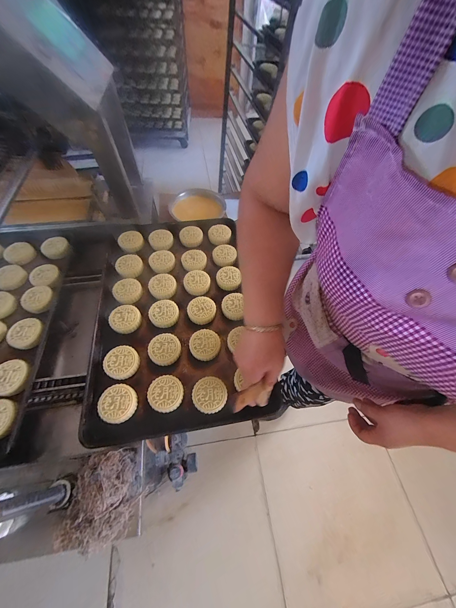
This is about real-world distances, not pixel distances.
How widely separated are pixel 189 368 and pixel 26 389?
34.0 centimetres

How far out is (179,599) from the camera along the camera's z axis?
78.7cm

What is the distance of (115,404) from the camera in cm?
45.4

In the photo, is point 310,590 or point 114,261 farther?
point 310,590

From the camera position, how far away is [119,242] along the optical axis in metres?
0.690

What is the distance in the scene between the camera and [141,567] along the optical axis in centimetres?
81.2

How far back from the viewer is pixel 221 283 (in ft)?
2.061

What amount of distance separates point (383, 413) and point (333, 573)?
92.6 centimetres

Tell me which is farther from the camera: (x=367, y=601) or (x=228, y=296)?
(x=367, y=601)

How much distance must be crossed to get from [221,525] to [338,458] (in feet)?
1.883

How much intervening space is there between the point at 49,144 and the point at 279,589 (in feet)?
5.259

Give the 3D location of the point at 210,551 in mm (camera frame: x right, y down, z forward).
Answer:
(-67, 932, 860)

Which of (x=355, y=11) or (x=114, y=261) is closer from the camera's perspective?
(x=355, y=11)

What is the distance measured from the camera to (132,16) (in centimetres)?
170.0

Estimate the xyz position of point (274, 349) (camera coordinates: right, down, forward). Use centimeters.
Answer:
(7.4, 7.3, 36.1)

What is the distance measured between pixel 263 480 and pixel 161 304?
3.032 feet

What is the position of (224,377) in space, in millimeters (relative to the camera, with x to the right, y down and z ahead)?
(-9, 165, 510)

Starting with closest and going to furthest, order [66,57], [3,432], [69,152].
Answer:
1. [3,432]
2. [66,57]
3. [69,152]

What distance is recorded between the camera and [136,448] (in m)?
0.461

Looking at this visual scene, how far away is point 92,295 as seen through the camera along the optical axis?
65.1cm

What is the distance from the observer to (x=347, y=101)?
0.167 metres

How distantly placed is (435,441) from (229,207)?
42.22 inches

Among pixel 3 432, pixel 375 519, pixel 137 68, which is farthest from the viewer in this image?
pixel 137 68
